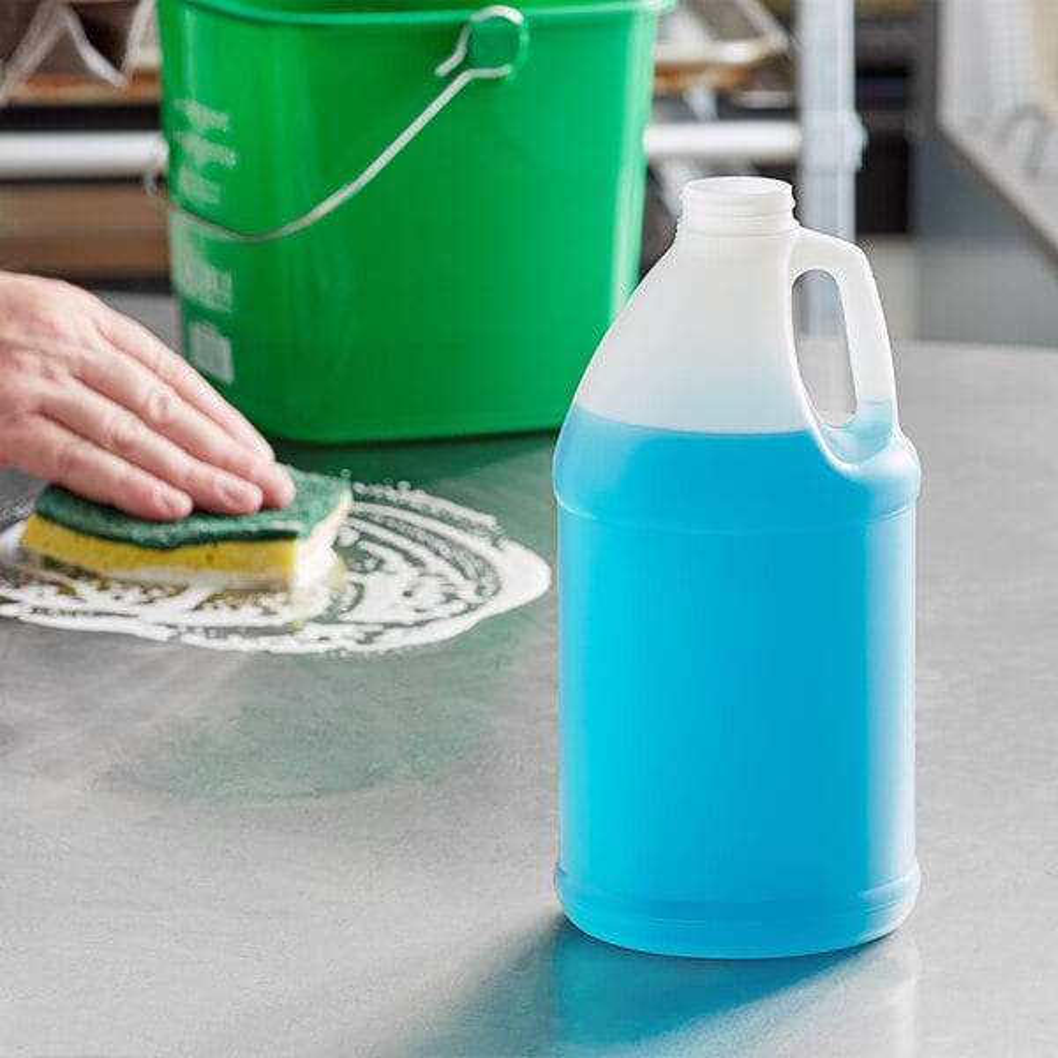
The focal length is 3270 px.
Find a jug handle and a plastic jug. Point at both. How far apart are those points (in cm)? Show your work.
Jug handle: at (856, 321), depth ≈ 110.5 cm
Plastic jug: at (734, 607), depth ≈ 108.8 cm
Offset in the image plane ≈ 10.5 cm
Depth offset = 110.5 - 108.8 = 1.7 cm
Distance = √(offset in the image plane² + depth offset²) = √(10.5² + 1.7²) = 10.6 cm
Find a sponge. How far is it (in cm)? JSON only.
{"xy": [198, 538], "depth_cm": 156.3}
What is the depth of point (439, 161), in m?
1.814
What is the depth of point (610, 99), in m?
1.849
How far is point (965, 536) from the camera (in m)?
1.612
